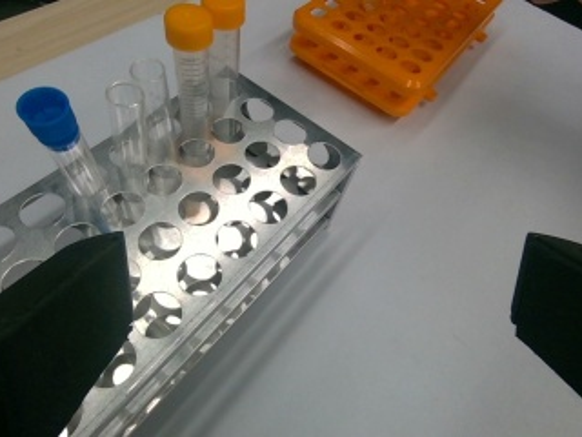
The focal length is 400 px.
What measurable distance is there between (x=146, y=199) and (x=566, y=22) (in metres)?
0.572

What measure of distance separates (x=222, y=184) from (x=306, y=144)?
2.05 inches

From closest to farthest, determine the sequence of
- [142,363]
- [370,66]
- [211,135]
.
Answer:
1. [142,363]
2. [211,135]
3. [370,66]

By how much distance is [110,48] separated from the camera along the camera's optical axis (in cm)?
33.4

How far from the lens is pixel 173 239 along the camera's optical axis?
6.85 inches

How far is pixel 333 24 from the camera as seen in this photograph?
1.079 ft

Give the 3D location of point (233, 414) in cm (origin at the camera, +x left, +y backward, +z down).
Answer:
(3.0, -20.7, 10.3)

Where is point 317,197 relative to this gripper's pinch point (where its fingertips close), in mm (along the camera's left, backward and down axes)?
(-5, -86, -18)

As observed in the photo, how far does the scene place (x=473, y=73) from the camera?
0.406 m

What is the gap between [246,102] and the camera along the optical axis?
0.228m

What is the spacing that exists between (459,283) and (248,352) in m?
0.153

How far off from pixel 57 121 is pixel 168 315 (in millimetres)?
81

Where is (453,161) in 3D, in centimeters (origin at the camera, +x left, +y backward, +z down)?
(-13.8, -33.5, -4.9)

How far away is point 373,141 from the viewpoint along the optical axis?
331 millimetres

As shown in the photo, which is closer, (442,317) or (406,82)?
(442,317)

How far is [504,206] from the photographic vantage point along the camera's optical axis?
0.319 metres

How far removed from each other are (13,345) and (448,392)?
0.783 ft

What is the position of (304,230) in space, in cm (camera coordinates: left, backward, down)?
(-0.7, -22.1, 0.7)

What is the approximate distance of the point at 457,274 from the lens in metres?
0.278

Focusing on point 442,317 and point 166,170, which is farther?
point 442,317

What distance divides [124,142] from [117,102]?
2.0 cm

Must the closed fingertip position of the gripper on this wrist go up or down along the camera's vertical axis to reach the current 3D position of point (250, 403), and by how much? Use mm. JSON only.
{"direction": "down", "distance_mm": 92}

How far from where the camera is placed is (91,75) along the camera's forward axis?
31.4 cm

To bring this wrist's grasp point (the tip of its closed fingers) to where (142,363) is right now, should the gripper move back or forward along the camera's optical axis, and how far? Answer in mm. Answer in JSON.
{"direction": "forward", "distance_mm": 31}

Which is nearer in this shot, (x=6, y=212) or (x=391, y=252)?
(x=6, y=212)

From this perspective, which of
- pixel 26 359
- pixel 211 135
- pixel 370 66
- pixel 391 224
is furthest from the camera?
pixel 370 66

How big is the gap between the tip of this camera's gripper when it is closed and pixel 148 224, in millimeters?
93
